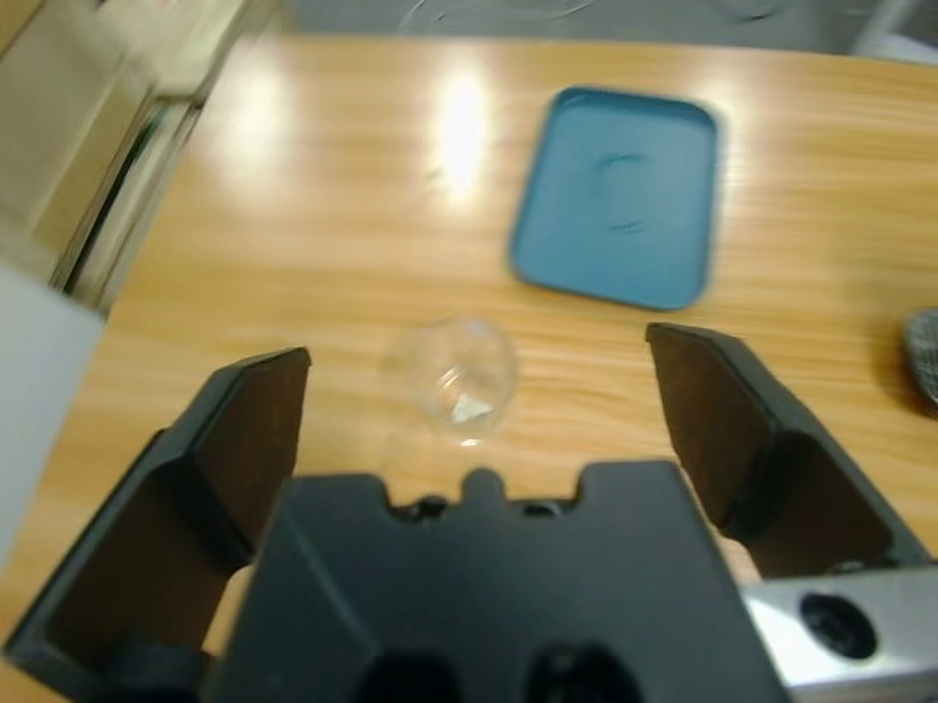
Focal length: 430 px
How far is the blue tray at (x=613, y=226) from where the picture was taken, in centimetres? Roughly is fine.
40 cm
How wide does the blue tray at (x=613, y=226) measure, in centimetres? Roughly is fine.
17 cm
